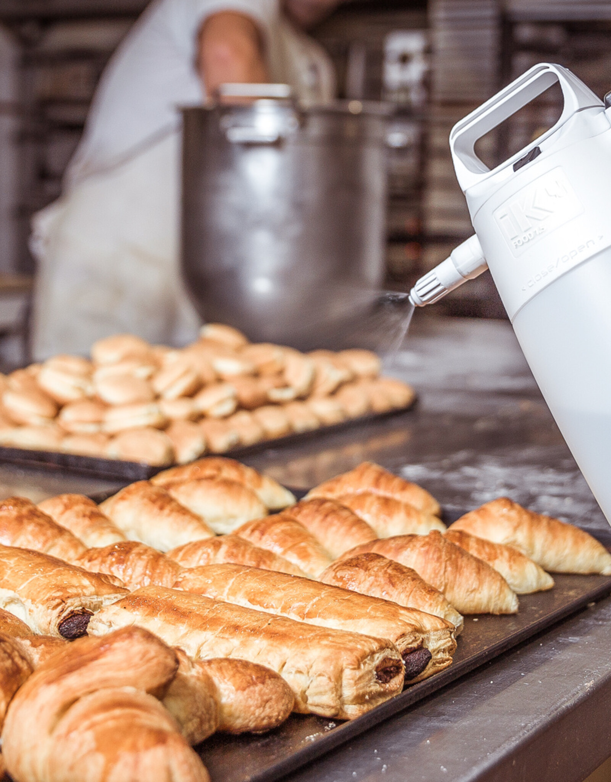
Prompt: Estimate the real-world distance between the spray nozzle seen at (450, 273) and the pot handle seen at (259, 113). Use feet. A rough figure will do. Leave out the unit.
Response: 3

Prompt: what's the real distance the stainless steel pot seen at (283, 214) to the sprayer handle seen at (509, 108)
Use feet. A rough figure will do. Leave out the unit.
Response: 3

Prompt: Determine the physical width of the stainless steel pot. Use feet. A rough figure will do. Leave out the unit.
Response: 1

Prompt: Across, is the spray nozzle bigger than 0.12 ft? (Y/N)
Response: N.

